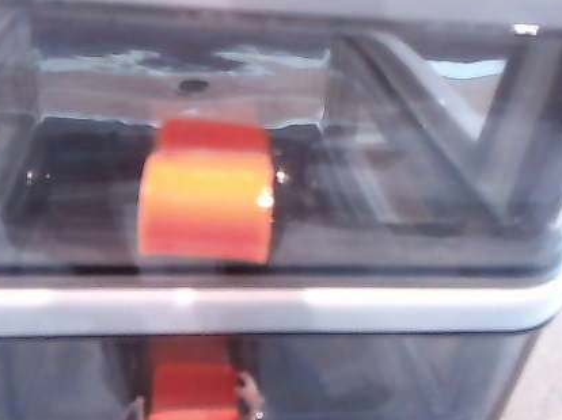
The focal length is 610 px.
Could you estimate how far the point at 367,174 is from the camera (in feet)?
0.383

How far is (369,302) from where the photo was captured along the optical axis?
0.123 metres

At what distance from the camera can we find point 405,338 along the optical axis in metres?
0.127

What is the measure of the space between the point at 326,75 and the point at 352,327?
0.166 feet

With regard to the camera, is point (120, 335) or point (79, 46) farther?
point (120, 335)

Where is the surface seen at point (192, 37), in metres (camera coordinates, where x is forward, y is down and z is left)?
(0.097, -0.028, 0.014)

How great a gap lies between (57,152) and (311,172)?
4.5 cm

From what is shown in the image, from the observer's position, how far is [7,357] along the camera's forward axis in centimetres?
12.0

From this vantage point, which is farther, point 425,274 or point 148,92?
point 425,274

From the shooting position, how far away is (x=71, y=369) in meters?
0.123

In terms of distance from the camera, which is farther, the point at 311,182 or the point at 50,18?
the point at 311,182

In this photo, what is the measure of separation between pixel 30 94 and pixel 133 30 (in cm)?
2.0

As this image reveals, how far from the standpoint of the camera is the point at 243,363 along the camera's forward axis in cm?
12.7

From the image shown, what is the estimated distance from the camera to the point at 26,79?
9.7 cm

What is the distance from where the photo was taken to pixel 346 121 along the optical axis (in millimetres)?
111

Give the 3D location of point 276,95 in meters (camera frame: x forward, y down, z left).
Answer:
(0.105, -0.020, 0.001)

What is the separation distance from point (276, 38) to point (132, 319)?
0.058m

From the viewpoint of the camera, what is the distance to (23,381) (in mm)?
123

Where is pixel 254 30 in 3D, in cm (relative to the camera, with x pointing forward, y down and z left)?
(9.8, -2.9, 0.4)

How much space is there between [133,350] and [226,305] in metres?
0.021

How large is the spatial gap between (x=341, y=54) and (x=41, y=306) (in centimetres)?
7.1
